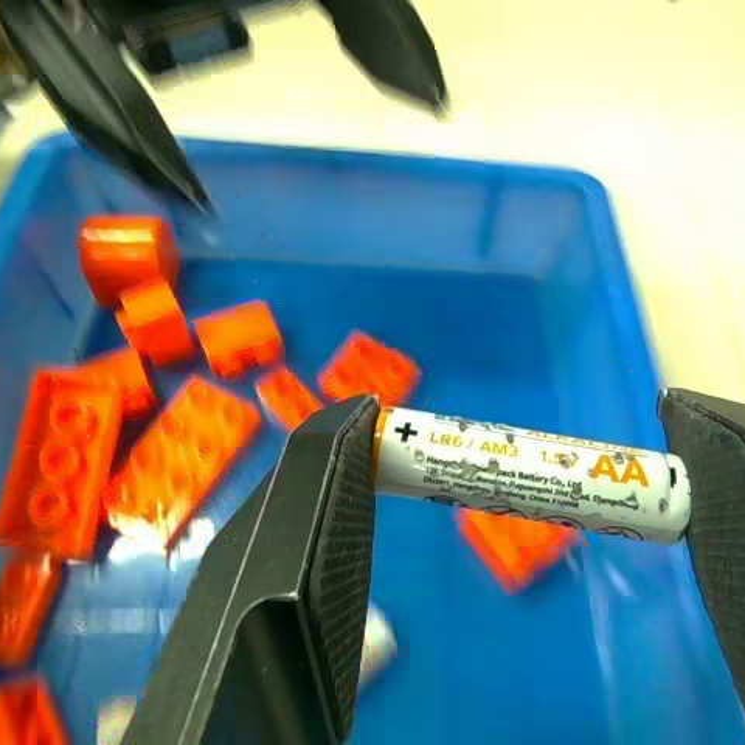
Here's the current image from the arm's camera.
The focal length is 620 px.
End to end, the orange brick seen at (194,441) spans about 6.4 cm.
